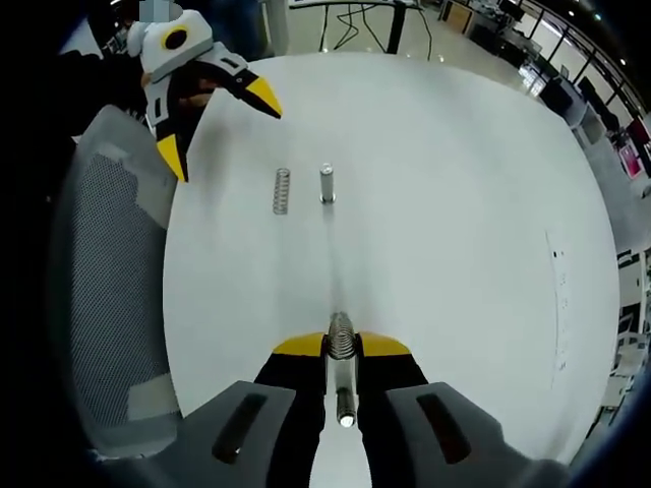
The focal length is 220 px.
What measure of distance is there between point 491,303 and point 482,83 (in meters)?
0.539

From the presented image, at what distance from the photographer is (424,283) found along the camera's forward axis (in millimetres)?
207

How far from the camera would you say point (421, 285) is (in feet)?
0.677

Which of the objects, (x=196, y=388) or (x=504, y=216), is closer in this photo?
(x=196, y=388)

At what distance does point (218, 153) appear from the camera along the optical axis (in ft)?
0.845

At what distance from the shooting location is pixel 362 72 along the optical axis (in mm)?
315

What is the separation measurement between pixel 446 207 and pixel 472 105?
11.18 inches

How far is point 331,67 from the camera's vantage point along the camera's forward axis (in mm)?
321

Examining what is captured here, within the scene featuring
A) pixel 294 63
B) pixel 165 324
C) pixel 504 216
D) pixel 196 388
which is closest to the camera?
pixel 196 388

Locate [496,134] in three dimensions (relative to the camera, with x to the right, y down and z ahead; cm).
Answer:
(30.7, -19.8, 28.1)

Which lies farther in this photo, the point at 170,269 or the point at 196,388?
the point at 170,269

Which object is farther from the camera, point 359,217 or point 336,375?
point 359,217

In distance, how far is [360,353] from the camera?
0.296 feet

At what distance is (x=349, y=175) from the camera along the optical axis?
0.243 meters

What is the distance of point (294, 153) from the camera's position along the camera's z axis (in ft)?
0.831

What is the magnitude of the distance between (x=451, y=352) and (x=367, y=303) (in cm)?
11.2

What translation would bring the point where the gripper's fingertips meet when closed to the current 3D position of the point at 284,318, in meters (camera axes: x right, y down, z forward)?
(-0.052, 0.015, 0.071)

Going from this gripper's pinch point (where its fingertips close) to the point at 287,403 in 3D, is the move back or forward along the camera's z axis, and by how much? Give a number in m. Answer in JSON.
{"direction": "back", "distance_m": 0.078}

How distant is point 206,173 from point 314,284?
20.8 cm

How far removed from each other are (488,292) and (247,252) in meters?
0.280

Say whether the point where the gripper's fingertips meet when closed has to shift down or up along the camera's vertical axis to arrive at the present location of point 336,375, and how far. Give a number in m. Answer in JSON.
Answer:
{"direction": "down", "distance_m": 0.071}

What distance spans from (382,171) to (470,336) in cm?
22.0

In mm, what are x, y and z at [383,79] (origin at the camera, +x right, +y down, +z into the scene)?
(93, -296, 309)

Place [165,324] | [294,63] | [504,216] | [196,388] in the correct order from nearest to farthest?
[196,388], [165,324], [504,216], [294,63]

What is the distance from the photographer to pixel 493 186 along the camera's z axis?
0.245m

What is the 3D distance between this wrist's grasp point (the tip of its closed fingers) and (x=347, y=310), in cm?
7.5

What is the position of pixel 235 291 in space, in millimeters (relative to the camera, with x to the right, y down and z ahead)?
(-102, 54, 204)
